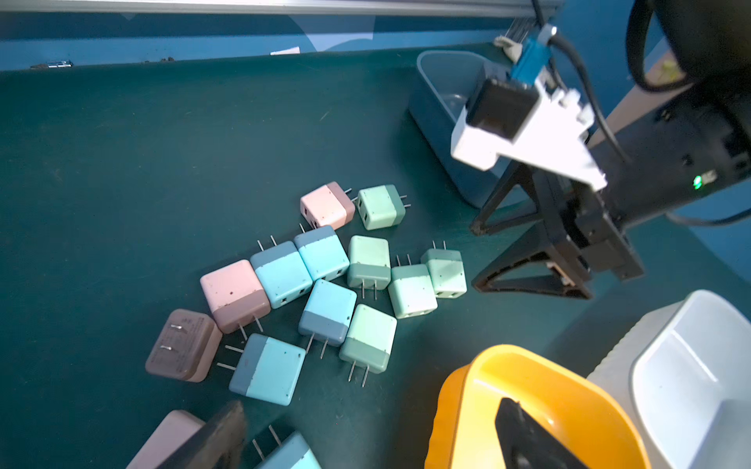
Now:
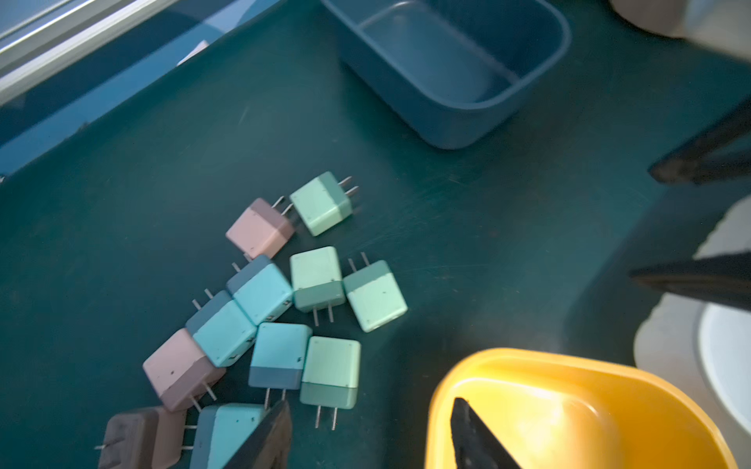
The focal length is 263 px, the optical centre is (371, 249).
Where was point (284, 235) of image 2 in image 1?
[346, 219]
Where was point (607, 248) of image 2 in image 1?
[568, 313]
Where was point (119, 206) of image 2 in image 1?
[194, 138]
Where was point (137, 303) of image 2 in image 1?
[191, 227]
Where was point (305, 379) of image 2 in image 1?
[351, 335]
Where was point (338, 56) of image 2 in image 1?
[405, 108]
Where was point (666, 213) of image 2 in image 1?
[603, 303]
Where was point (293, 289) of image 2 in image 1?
[351, 261]
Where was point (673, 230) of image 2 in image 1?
[606, 316]
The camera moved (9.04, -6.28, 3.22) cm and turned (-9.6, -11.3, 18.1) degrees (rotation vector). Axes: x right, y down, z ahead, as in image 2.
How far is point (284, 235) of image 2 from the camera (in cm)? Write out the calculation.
Same point in image 1: (346, 219)
Lens distortion: small
Corrected for the turn = (346, 219) rotated by (9.6, 11.3, -18.1) degrees = (382, 175)
Parallax in x = 382 - 284 = 98 px
Pixels from centre = 382 - 371 = 11 px
Depth = (focal length * move right - pixels from centre * move ahead) / parallax = (263 * 9.04 - 11 * 3.22) / 98 = (2377.52 - 35.42) / 98 = 2342.1 / 98 = 23.9 cm
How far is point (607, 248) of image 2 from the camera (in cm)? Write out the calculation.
Same point in image 1: (568, 313)
Lens distortion: small
Corrected for the turn = (568, 313) rotated by (9.6, 11.3, -18.1) degrees = (667, 191)
Parallax in x = 667 - 607 = 60 px
Pixels from centre = 667 - 371 = 296 px
Depth = (focal length * move right - pixels from centre * move ahead) / parallax = (263 * 9.04 - 296 * 3.22) / 60 = (2377.52 - 953.12) / 60 = 1424.4 / 60 = 23.7 cm
